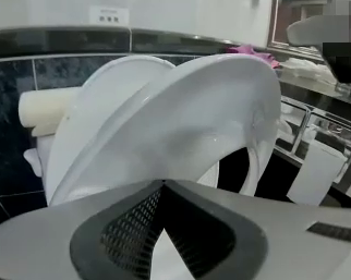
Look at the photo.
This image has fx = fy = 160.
Operator: How far apart are point (71, 71) and point (157, 47) in real space, point to point (centimetres)? Round it. Number only.
Robot: 24
Operator: Depth to point (71, 71), please. [centimetres] Round it. Number only.
Robot: 32
Operator: Does point (29, 156) or point (157, 47) sit farther from the camera?
Robot: point (157, 47)
